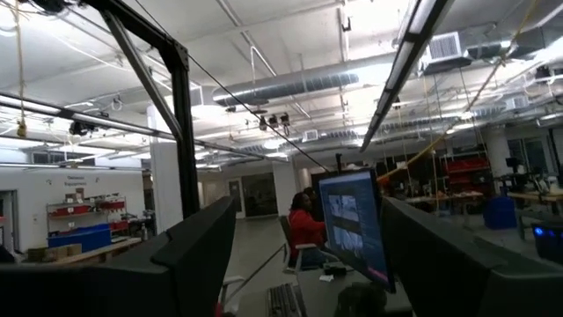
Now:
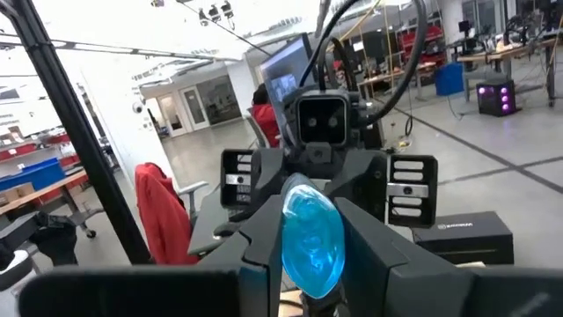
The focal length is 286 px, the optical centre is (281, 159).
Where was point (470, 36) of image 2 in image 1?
[519, 172]
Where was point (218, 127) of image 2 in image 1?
[253, 220]
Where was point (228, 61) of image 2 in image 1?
[276, 161]
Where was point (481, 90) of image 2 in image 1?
[538, 231]
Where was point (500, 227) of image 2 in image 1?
out of view
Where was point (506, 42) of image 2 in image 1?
[560, 186]
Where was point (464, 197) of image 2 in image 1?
out of view
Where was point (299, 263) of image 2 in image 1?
moved
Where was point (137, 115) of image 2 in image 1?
hidden
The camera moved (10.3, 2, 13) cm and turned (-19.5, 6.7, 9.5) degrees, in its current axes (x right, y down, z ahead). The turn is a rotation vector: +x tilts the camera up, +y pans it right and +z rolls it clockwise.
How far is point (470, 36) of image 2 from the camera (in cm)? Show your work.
In image 1: (519, 172)
Lens distortion: small
With the camera's turn undone = (519, 172) rotated by (19.5, -6.7, -9.5) degrees = (471, 39)
Disparity in y = 39 - 36 = 3 px, too small to triangulate
Estimated depth ≈ 518.6 cm
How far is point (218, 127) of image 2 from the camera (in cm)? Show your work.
In image 1: (253, 220)
Lens distortion: small
With the camera's turn undone = (253, 220) rotated by (19.5, -6.7, -9.5) degrees = (222, 129)
Disparity in x = 222 - 218 = 4 px, too small to triangulate
Estimated depth ≈ 584.8 cm
